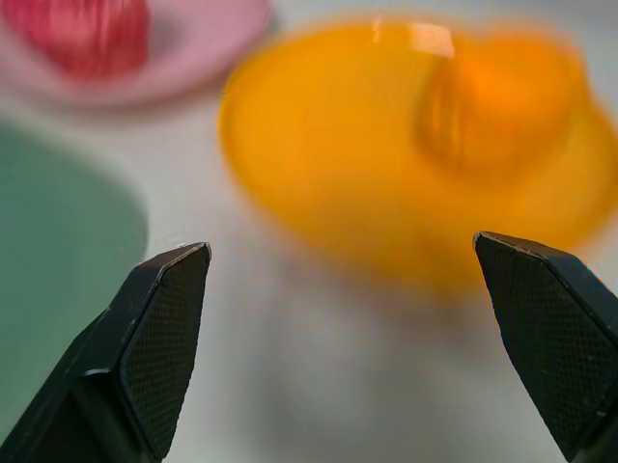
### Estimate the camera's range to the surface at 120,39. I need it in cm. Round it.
21cm

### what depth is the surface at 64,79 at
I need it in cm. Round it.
22cm

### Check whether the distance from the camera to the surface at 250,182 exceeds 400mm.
No

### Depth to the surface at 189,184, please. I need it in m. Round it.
0.18m

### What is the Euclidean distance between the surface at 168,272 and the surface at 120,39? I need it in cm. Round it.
20cm

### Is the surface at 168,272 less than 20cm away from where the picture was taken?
Yes

